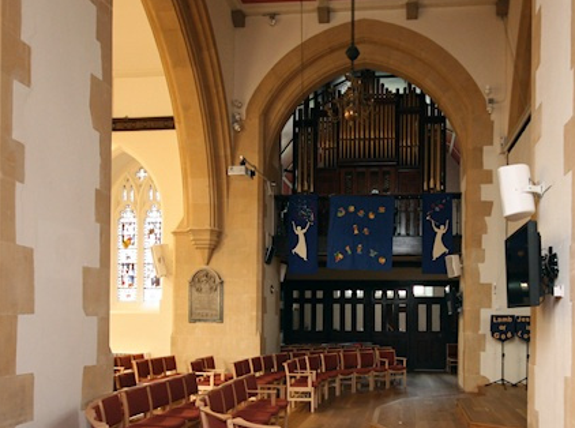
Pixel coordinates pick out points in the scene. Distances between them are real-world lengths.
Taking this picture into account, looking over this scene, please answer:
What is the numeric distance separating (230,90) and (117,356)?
187 inches

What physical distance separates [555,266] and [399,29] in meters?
6.69

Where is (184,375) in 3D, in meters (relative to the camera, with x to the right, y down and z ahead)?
(-1.08, 1.73, 5.95)

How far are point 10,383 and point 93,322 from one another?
969mm

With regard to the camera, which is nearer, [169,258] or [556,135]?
[556,135]

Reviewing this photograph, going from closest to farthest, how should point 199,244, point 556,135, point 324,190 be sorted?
point 556,135
point 199,244
point 324,190

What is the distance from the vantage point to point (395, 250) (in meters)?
11.2

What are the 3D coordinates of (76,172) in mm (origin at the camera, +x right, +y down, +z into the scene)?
(-1593, -306, 4472)

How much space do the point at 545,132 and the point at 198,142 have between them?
5.98m

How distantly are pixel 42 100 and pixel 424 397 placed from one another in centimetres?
608

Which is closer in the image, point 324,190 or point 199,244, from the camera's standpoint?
point 199,244

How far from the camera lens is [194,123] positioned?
8784 millimetres

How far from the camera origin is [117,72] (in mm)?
10656

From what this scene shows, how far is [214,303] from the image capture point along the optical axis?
929cm

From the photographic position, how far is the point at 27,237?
3.87 meters

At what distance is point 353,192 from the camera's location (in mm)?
11965

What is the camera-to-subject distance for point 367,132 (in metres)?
11.5

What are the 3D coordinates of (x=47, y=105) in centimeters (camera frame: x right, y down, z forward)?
(-167, -75, 416)

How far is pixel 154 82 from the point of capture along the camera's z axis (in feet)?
35.0

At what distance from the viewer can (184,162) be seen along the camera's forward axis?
29.5 feet

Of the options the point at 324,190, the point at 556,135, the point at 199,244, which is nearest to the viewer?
the point at 556,135

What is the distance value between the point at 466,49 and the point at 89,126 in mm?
6479
